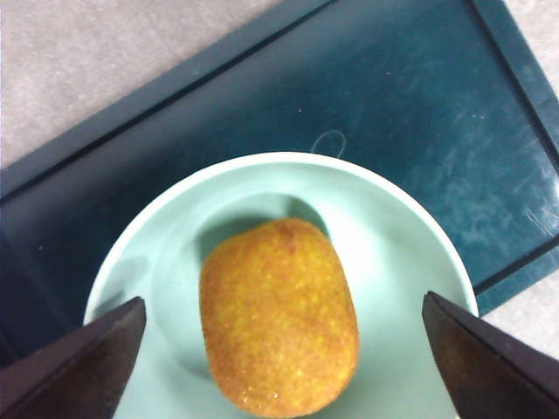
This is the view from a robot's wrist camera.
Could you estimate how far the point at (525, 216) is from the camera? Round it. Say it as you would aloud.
eighteen centimetres
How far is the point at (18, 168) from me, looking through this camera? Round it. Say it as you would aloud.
seventeen centimetres
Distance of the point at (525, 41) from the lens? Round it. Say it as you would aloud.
seventeen centimetres
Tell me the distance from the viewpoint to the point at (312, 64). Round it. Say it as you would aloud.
seventeen centimetres
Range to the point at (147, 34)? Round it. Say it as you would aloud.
seventeen centimetres
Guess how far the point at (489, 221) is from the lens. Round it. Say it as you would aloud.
eighteen centimetres
